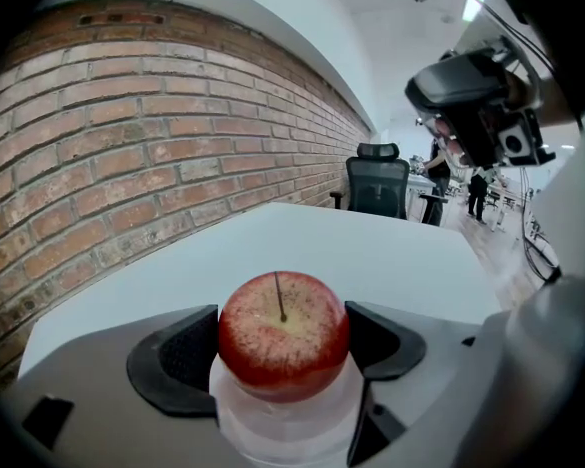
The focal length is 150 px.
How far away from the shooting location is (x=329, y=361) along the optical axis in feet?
0.218

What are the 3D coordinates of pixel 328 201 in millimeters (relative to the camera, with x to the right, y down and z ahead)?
(260, -235, 1062)

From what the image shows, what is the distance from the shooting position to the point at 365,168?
3.449 ft

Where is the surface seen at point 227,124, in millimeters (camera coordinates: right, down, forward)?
(-184, -318, 358)

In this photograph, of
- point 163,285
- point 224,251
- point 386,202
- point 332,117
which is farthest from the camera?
point 386,202

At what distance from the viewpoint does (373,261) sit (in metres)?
0.217

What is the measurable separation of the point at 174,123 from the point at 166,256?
30.8cm

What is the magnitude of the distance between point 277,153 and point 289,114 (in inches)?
8.11

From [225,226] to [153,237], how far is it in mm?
180

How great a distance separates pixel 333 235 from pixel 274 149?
42.9cm

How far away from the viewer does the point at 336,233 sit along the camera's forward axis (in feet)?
1.003

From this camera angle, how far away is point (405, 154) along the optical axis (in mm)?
2509

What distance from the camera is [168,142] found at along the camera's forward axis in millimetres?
251

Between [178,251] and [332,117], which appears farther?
[332,117]

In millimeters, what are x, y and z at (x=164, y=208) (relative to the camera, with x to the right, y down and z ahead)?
(-295, -61, 282)

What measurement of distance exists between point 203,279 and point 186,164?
0.945ft

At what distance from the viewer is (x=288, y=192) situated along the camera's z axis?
0.657 meters

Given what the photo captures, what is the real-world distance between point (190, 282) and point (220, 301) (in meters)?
0.071

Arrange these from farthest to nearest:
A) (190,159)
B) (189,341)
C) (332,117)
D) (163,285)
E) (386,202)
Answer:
(386,202) > (332,117) > (190,159) > (163,285) > (189,341)

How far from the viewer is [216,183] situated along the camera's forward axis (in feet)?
1.247

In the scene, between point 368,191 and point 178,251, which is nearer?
point 178,251

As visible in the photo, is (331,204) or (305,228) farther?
(331,204)

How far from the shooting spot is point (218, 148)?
1.176ft
